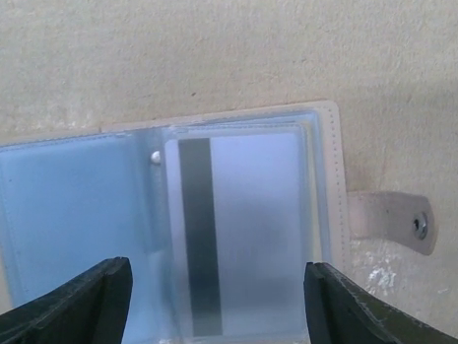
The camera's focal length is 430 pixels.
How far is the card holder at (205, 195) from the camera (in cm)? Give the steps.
True span ≈ 9.8 cm
Edge pixels: (147, 124), (172, 343)
Span in pixels = √((172 - 147)² + (343 - 124)²) = 220 px
Depth = focal length × true span / span in pixels = 430 × 9.8 / 220 = 19.2 cm
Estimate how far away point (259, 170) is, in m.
0.176
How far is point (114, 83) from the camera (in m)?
0.178
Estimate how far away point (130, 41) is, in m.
0.176
